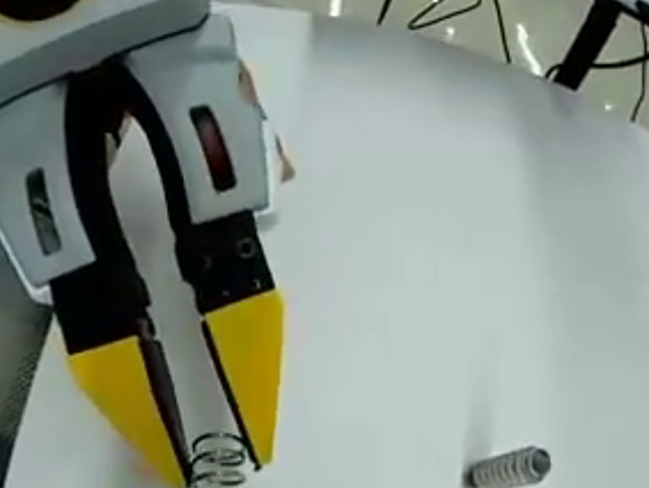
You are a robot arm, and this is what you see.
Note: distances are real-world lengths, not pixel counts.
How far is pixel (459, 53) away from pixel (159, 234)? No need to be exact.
32cm
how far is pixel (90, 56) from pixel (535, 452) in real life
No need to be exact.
21cm
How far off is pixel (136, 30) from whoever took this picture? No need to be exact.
12cm
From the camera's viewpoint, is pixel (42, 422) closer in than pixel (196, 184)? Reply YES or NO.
NO
